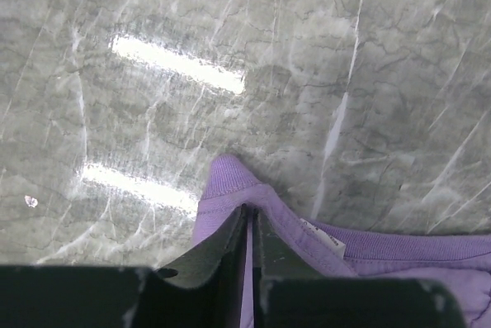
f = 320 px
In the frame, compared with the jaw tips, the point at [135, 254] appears lower.
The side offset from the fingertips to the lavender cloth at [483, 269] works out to 122 mm right.
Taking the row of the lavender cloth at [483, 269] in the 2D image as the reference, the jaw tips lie above it.
